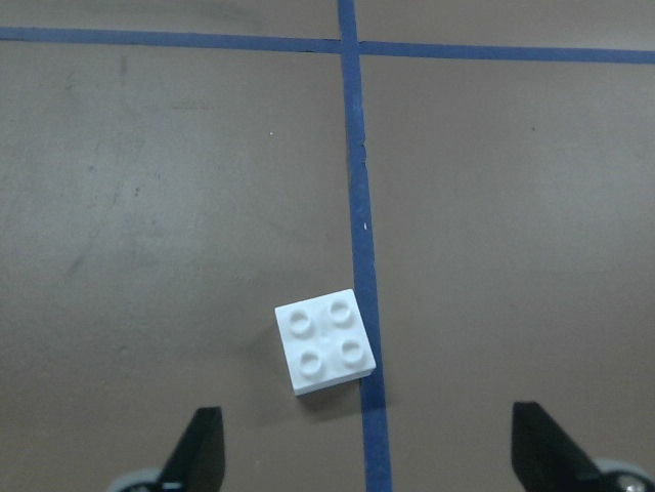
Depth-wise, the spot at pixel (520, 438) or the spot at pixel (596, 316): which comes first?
the spot at pixel (520, 438)

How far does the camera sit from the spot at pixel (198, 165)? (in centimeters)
about 22.9 centimeters

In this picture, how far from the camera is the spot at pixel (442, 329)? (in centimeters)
about 20.7 centimeters

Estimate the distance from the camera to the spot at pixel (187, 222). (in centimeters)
about 21.7 centimeters

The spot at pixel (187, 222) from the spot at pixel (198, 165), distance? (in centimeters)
about 3.1 centimeters

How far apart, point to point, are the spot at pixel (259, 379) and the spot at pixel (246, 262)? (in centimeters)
about 5.1 centimeters

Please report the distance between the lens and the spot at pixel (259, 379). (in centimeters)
about 19.2 centimeters

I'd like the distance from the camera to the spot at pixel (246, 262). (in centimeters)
about 21.2 centimeters

